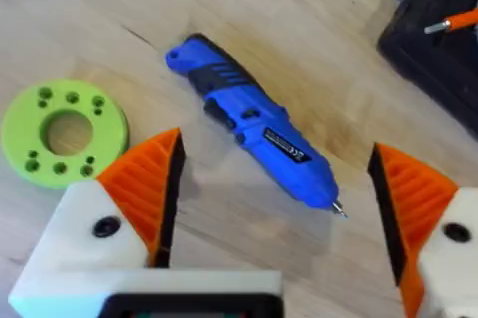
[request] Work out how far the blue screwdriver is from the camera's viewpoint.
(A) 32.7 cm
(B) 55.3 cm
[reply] A
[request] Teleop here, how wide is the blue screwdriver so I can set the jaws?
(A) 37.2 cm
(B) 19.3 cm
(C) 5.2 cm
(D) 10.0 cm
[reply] C
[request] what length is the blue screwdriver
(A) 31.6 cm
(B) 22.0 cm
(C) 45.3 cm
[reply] B
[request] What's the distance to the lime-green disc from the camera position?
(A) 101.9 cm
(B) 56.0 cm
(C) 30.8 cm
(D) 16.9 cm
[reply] C
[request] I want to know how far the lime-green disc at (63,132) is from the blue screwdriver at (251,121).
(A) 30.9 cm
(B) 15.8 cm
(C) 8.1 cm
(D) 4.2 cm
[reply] B
